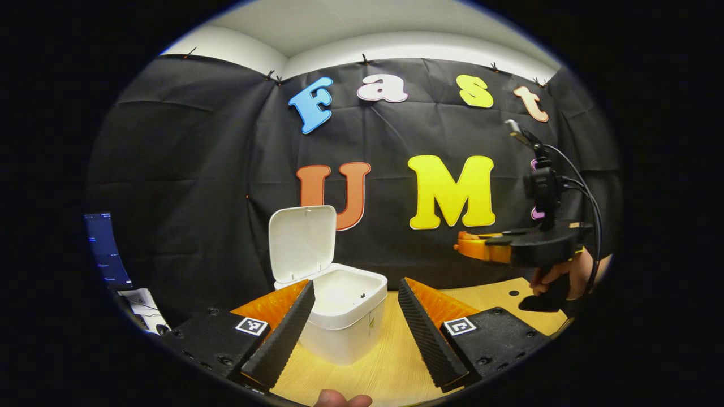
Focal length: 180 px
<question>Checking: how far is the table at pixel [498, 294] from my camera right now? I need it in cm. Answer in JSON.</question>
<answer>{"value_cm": 52.0}</answer>
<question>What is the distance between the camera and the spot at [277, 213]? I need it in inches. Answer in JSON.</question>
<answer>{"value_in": 12.7}</answer>
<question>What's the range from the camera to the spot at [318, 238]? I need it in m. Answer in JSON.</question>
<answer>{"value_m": 0.434}</answer>
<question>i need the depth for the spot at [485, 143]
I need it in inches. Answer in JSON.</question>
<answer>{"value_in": 22.1}</answer>
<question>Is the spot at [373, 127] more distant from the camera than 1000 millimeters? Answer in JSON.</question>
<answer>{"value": false}</answer>
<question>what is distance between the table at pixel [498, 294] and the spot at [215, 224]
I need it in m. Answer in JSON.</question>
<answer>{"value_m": 1.263}</answer>
